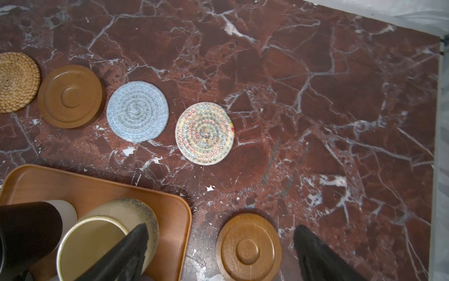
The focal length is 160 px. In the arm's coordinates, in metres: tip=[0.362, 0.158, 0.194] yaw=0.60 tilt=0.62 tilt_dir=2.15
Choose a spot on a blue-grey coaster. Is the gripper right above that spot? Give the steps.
Blue-grey coaster: pixel (138, 105)
Going straight down, the gripper lands at: (215, 190)
Offset right in the image ~ -0.139 m
Offset up in the image ~ 0.140 m
Image right, in the arm's axes = (cos(yaw), sin(yaw)) = (cos(0.60), sin(0.60)) = (0.825, 0.565)
Image up, in the arm's axes = (-sin(yaw), cos(yaw)) = (-0.565, 0.825)
Move = offset right * image right + offset up * image up = -0.139 * (0.825, 0.565) + 0.140 * (-0.565, 0.825) = (-0.194, 0.037) m
Goal = tip + move = (0.362, 0.158) + (-0.194, 0.037) = (0.168, 0.195) m
Distance to move = sqrt((-0.194)**2 + 0.037**2) = 0.197 m
Lined up (within 0.02 m)? 0.197 >= 0.02, so no
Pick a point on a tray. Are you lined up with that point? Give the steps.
Tray: pixel (33, 183)
Going straight down, the gripper lands at: (215, 190)
Offset right in the image ~ -0.307 m
Offset up in the image ~ 0.015 m
Image right, in the arm's axes = (cos(yaw), sin(yaw)) = (cos(0.60), sin(0.60)) = (0.825, 0.565)
Image up, in the arm's axes = (-sin(yaw), cos(yaw)) = (-0.565, 0.825)
Move = offset right * image right + offset up * image up = -0.307 * (0.825, 0.565) + 0.015 * (-0.565, 0.825) = (-0.262, -0.161) m
Goal = tip + move = (0.362, 0.158) + (-0.262, -0.161) = (0.100, -0.003) m
Distance to move = sqrt((-0.262)**2 + (-0.161)**2) = 0.308 m
Lined up (within 0.02 m)? 0.308 >= 0.02, so no
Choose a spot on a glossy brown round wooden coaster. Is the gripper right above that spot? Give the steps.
Glossy brown round wooden coaster: pixel (248, 252)
Going straight down, the gripper lands at: (215, 190)
Offset right in the image ~ 0.055 m
Offset up in the image ~ -0.095 m
Image right, in the arm's axes = (cos(yaw), sin(yaw)) = (cos(0.60), sin(0.60)) = (0.825, 0.565)
Image up, in the arm's axes = (-sin(yaw), cos(yaw)) = (-0.565, 0.825)
Move = offset right * image right + offset up * image up = 0.055 * (0.825, 0.565) + (-0.095) * (-0.565, 0.825) = (0.099, -0.047) m
Goal = tip + move = (0.362, 0.158) + (0.099, -0.047) = (0.461, 0.111) m
Distance to move = sqrt(0.099**2 + (-0.047)**2) = 0.110 m
Lined up (within 0.02 m)? 0.110 >= 0.02, so no
